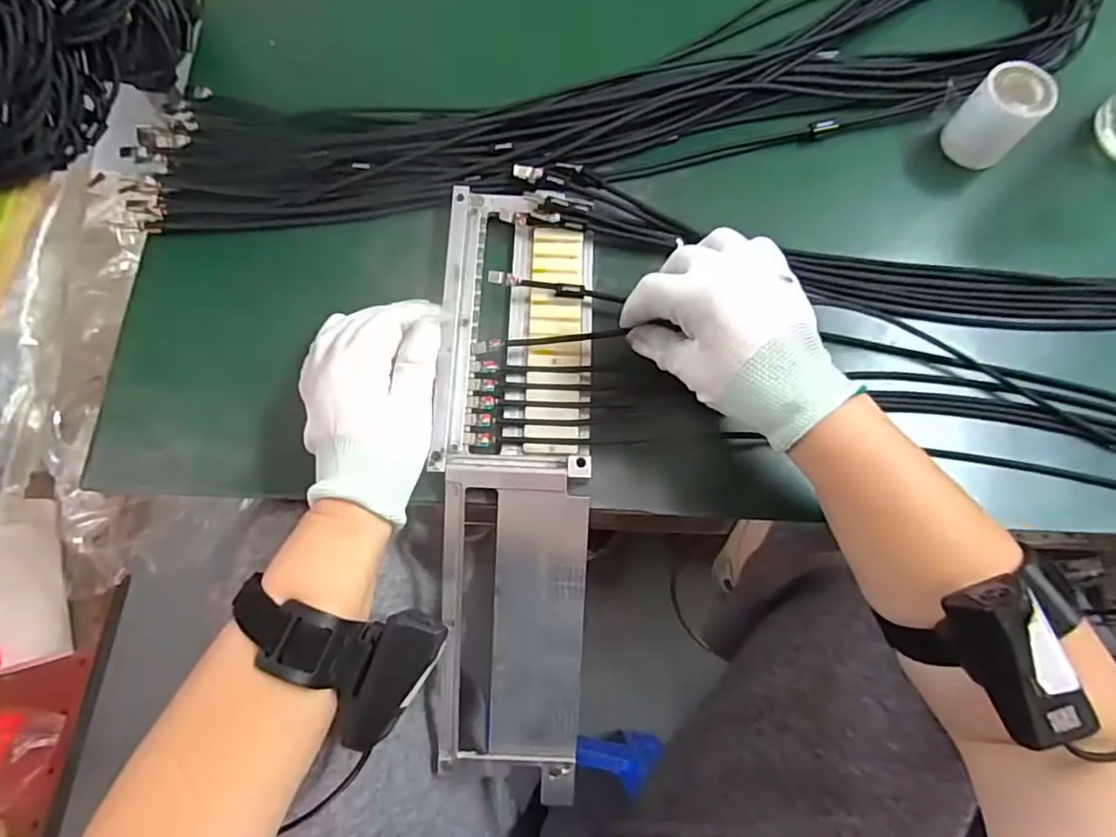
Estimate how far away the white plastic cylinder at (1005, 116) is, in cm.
42.9
